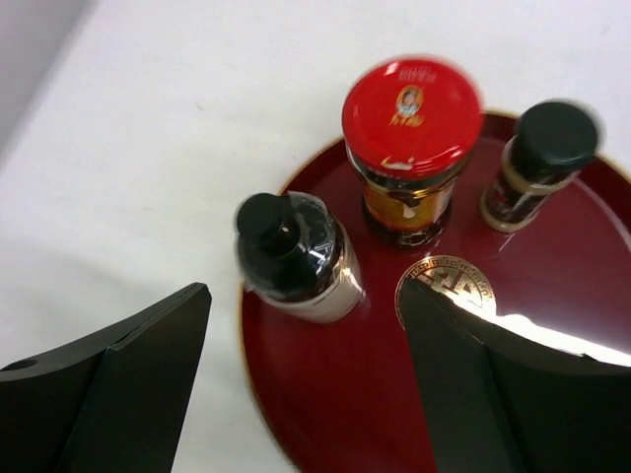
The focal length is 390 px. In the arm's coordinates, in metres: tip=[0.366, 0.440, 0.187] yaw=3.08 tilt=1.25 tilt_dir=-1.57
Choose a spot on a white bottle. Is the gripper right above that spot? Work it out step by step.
White bottle: at (297, 257)
Going straight down, the gripper lands at: (353, 337)
Gap right in the picture ≈ -0.012 m
Gap up in the picture ≈ 0.024 m
Picture right, in the arm's axes = (cos(yaw), sin(yaw)) = (cos(3.08), sin(3.08)) = (-0.998, 0.062)
Picture up, in the arm's axes = (-sin(yaw), cos(yaw)) = (-0.062, -0.998)
Move = gap right · picture right + gap up · picture up = -0.012 · (-0.998, 0.062) + 0.024 · (-0.062, -0.998) = (0.010, -0.025) m
Target = tip + move = (0.366, 0.440) + (0.010, -0.025) = (0.376, 0.415) m
Length of the move = √(0.010² + (-0.025)²) = 0.027 m
Lined up (within 0.02 m)? 0.027 ≥ 0.02, so no
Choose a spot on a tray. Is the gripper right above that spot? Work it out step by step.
Tray: at (324, 394)
Going straight down, the gripper lands at: (353, 337)
Gap right in the picture ≈ -0.023 m
Gap up in the picture ≈ -0.039 m
Picture right, in the arm's axes = (cos(yaw), sin(yaw)) = (cos(3.08), sin(3.08)) = (-0.998, 0.062)
Picture up, in the arm's axes = (-sin(yaw), cos(yaw)) = (-0.062, -0.998)
Move = gap right · picture right + gap up · picture up = -0.023 · (-0.998, 0.062) + (-0.039) · (-0.062, -0.998) = (0.025, 0.037) m
Target = tip + move = (0.366, 0.440) + (0.025, 0.037) = (0.391, 0.477) m
Length of the move = √(0.025² + 0.037²) = 0.045 m
Lined up (within 0.02 m)? 0.045 ≥ 0.02, so no
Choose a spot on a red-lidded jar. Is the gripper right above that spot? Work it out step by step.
Red-lidded jar: at (413, 109)
Going straight down, the gripper lands at: (353, 337)
Gap right in the picture ≈ 0.051 m
Gap up in the picture ≈ 0.085 m
Picture right, in the arm's axes = (cos(yaw), sin(yaw)) = (cos(3.08), sin(3.08)) = (-0.998, 0.062)
Picture up, in the arm's axes = (-sin(yaw), cos(yaw)) = (-0.062, -0.998)
Move = gap right · picture right + gap up · picture up = 0.051 · (-0.998, 0.062) + 0.085 · (-0.062, -0.998) = (-0.056, -0.082) m
Target = tip + move = (0.366, 0.440) + (-0.056, -0.082) = (0.310, 0.358) m
Length of the move = √((-0.056)² + (-0.082)²) = 0.099 m
Lined up (within 0.02 m)? 0.099 ≥ 0.02, so no
